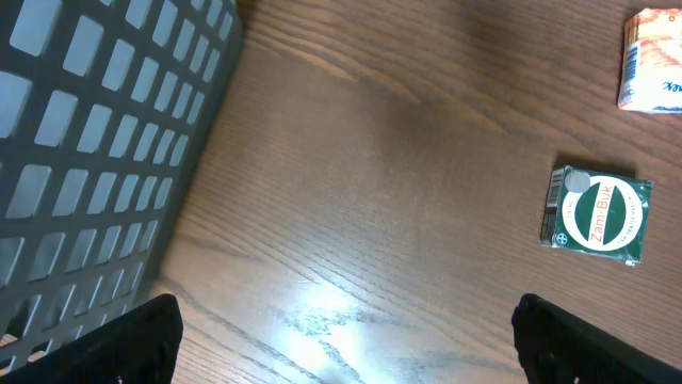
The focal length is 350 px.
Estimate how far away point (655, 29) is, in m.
0.254
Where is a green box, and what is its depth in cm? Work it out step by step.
Location: (598, 202)
Edge pixels: (589, 253), (603, 173)
Apparent size = sqrt((603 - 589)**2 + (253 - 173)**2) = 81 px
Physical size ~ 6.1 cm
Depth = focal length * physical size / apparent size = 350 * 6.1 / 81 = 26.4 cm
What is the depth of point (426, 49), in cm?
30.4
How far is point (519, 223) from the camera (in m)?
0.286
